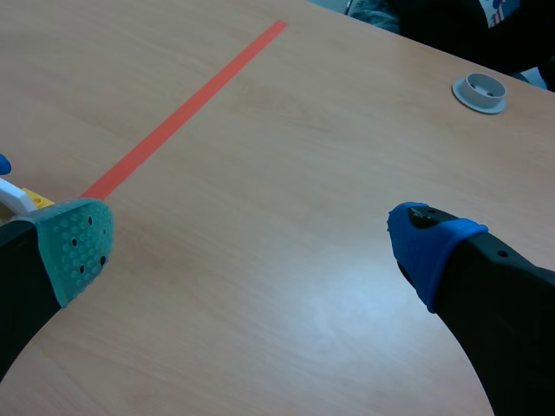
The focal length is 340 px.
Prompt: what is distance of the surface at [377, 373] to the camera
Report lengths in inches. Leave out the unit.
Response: 10.3

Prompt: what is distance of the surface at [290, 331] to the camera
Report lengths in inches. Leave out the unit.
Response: 10.7

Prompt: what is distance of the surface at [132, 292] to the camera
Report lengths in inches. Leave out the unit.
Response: 10.7

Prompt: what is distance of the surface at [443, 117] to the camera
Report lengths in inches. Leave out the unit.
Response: 18.1

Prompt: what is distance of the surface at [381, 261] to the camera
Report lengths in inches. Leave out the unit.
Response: 12.6

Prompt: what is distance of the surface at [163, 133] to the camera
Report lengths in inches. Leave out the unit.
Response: 14.6

